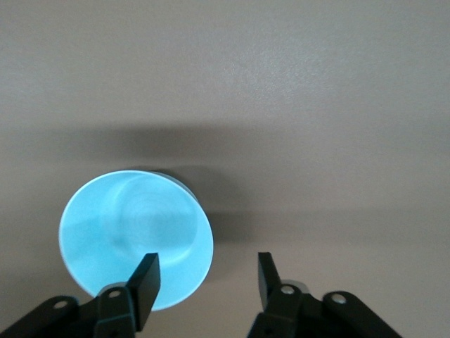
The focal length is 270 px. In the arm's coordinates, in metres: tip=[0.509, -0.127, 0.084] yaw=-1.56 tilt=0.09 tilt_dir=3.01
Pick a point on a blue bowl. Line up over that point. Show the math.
Blue bowl: at (125, 215)
Going straight down, the gripper lands at: (215, 211)
Error right in the image ≈ -0.085 m
Error up in the image ≈ -0.001 m
Image right, in the arm's axes = (cos(yaw), sin(yaw)) = (cos(-1.56), sin(-1.56)) = (0.011, -1.000)
Image up, in the arm's axes = (-sin(yaw), cos(yaw)) = (1.000, 0.011)
Move = error right · image right + error up · image up = -0.085 · (0.011, -1.000) + (-0.001) · (1.000, 0.011) = (-0.002, 0.085) m
Goal = tip + move = (0.509, -0.127) + (-0.002, 0.085) = (0.507, -0.042) m
Distance to move = √((-0.002)² + 0.085²) = 0.085 m
Lined up before the move (within 0.02 m)? 0.085 ≥ 0.02, so no
